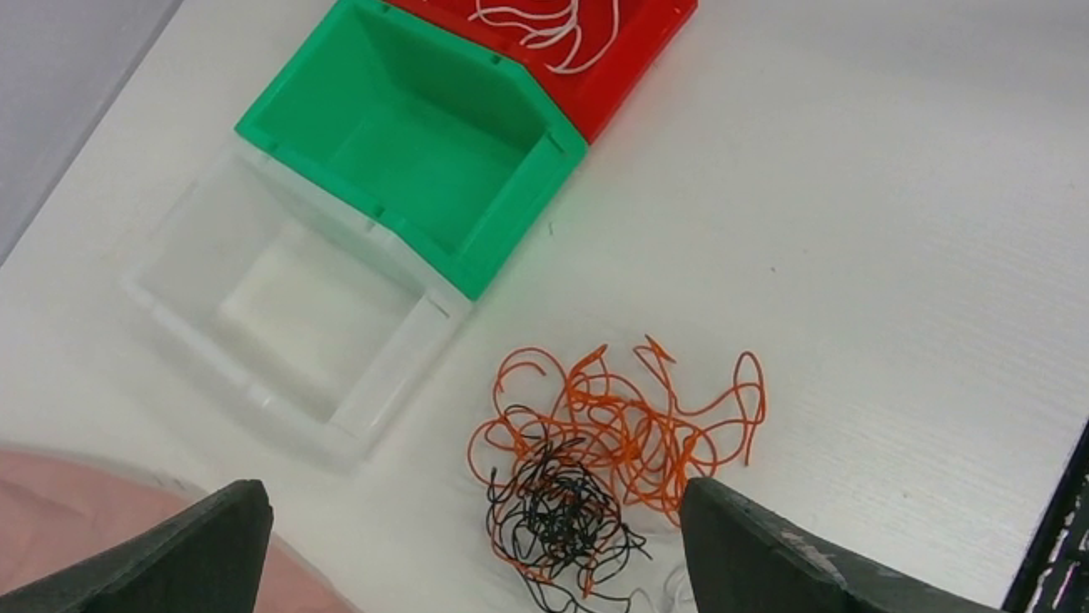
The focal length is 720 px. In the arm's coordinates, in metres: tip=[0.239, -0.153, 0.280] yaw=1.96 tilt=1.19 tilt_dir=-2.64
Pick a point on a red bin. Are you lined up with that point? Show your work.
Red bin: at (587, 79)
Where the gripper would land if lowered vertically: (613, 569)
Gap right in the picture ≈ 0.005 m (measured parallel to the ground, though from here the point appears left of the landing spot)
Gap up in the picture ≈ 0.286 m
Picture right, in the arm's axes = (cos(yaw), sin(yaw)) = (cos(1.96), sin(1.96)) = (-0.379, 0.925)
Picture up, in the arm's axes = (-sin(yaw), cos(yaw)) = (-0.925, -0.379)
Move = gap right * picture right + gap up * picture up = 0.005 * (-0.379, 0.925) + 0.286 * (-0.925, -0.379) = (-0.266, -0.104) m
Target = tip + move = (0.239, -0.153) + (-0.266, -0.104) = (-0.027, -0.257) m
Length of the move = sqrt((-0.266)^2 + (-0.104)^2) = 0.286 m
Lined up (within 0.02 m)? 0.286 >= 0.02, so no
